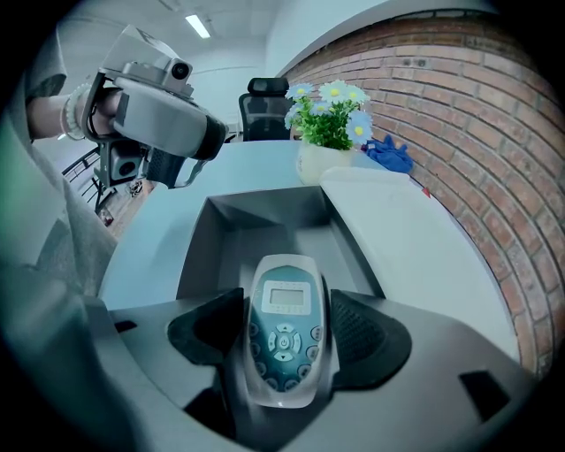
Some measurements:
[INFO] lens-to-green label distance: Green label not found.
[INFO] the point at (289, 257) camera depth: 4.0 in.
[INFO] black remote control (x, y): Not in view.
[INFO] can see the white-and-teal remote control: Yes.
